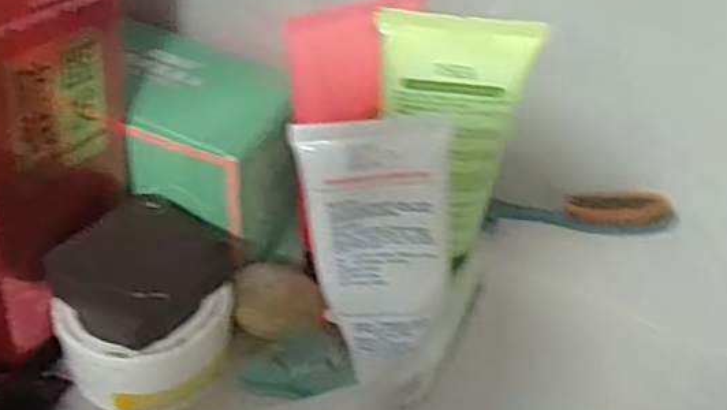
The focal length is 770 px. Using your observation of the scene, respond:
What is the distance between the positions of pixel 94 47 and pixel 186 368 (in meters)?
0.129

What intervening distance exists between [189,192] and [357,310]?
95 millimetres

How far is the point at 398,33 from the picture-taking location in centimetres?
27.8

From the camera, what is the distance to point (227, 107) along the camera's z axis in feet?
1.147

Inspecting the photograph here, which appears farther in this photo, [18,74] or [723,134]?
[723,134]

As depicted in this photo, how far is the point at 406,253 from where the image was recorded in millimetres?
287

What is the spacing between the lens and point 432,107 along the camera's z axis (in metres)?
0.287

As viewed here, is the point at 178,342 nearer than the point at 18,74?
No

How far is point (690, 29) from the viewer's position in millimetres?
282

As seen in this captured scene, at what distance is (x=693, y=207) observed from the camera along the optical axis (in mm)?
320

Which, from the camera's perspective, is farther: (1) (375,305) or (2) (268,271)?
(2) (268,271)

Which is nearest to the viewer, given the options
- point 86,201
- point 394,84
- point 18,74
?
point 18,74

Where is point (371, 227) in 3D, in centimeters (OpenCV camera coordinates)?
(0.3, 0.8, 28.0)

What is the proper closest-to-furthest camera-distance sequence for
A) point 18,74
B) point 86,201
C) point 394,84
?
point 18,74
point 394,84
point 86,201

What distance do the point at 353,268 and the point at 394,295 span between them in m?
0.020

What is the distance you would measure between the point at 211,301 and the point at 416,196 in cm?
10.1

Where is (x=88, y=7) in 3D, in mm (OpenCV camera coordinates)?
(-101, -72, 284)

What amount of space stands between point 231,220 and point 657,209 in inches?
6.97

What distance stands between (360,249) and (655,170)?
0.425 ft

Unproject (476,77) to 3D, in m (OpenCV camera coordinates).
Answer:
(0.042, -0.047, 0.285)

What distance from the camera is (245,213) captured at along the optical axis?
342mm

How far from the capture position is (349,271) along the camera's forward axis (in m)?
0.293

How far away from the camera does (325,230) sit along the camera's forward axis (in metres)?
0.279
